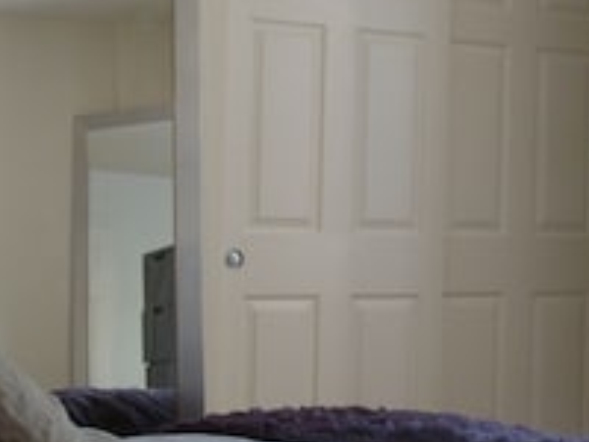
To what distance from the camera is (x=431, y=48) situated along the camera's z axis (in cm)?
485

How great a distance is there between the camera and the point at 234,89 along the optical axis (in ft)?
14.8

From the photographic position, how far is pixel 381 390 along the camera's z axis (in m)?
4.79

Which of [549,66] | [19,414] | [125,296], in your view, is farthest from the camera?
[549,66]

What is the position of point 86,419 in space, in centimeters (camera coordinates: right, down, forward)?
(-57, 55, 408)

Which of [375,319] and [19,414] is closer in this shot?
[19,414]

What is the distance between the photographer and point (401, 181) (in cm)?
483

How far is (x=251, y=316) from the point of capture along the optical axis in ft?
14.9

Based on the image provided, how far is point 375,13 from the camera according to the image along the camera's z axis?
15.6ft

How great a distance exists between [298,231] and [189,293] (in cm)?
44

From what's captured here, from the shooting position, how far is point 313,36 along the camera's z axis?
4639 mm

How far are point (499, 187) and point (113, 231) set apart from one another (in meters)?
1.46

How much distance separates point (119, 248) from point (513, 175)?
4.98 ft

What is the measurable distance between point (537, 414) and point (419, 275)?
72cm

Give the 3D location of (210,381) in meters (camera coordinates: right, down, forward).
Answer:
(-0.25, 0.49, 4.46)

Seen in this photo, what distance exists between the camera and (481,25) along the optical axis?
4.97 m

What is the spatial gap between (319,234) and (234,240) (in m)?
0.31

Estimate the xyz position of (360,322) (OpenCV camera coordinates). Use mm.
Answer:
(219, 334, 4740)

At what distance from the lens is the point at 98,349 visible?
4210mm

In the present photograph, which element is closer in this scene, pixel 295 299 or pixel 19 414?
pixel 19 414

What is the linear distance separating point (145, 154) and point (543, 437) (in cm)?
173

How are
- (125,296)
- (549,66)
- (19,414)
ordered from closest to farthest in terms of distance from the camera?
1. (19,414)
2. (125,296)
3. (549,66)

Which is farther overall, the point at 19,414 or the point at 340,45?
the point at 340,45
